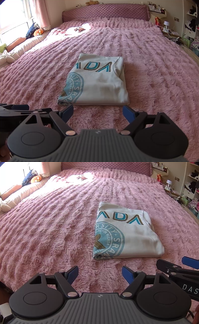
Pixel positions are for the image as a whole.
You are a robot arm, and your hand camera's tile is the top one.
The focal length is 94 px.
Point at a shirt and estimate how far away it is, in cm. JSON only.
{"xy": [98, 82], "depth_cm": 32.3}
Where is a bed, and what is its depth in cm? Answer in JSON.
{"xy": [155, 69], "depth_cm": 37.7}
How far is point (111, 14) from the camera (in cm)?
156.4
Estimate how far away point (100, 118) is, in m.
0.261
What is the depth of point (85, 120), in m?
0.259
